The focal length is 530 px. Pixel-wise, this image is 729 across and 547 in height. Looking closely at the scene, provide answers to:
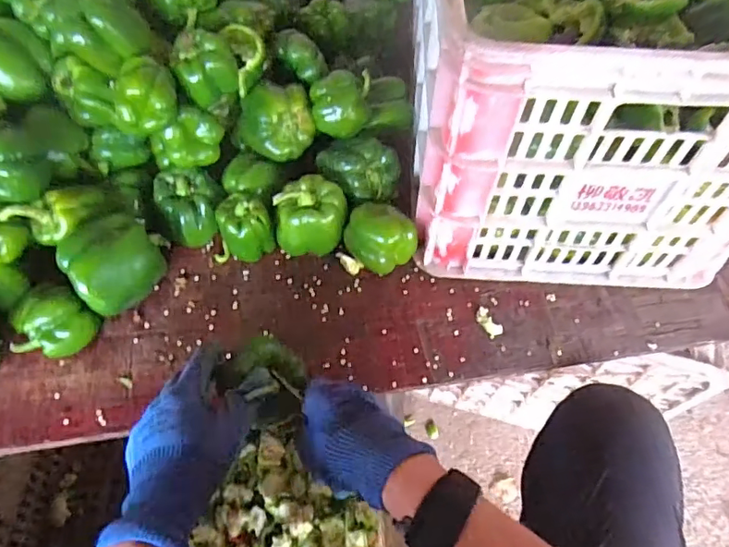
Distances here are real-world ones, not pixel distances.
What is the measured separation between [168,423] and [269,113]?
0.341 meters

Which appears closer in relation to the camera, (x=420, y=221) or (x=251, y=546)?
(x=420, y=221)

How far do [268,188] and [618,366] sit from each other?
464mm

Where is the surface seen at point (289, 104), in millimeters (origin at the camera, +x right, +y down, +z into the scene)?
(-83, -186, 582)

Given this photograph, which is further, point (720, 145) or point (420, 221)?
point (420, 221)

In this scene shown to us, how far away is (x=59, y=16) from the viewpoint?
0.514 m

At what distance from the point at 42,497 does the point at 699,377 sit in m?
0.860

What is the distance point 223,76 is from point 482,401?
1.938 feet

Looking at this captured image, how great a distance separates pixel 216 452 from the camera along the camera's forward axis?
1.294 ft

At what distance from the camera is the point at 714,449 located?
0.849 m

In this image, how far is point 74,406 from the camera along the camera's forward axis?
0.517 metres

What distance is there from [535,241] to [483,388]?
1.011 ft

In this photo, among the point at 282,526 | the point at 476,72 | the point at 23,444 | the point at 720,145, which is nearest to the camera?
the point at 476,72

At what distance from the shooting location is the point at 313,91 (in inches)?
23.28

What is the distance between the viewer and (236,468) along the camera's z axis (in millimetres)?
759

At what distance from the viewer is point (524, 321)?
1.873 ft

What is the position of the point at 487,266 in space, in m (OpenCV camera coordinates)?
(0.135, -0.008, 0.579)

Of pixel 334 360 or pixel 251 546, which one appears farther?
pixel 251 546

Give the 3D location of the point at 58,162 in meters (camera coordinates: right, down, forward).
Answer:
(-0.322, -0.117, 0.553)

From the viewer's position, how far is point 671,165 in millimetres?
450

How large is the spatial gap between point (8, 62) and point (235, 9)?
245mm

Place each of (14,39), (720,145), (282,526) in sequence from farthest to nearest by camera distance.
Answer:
1. (282,526)
2. (14,39)
3. (720,145)

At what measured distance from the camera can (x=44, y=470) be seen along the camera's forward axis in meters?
0.747
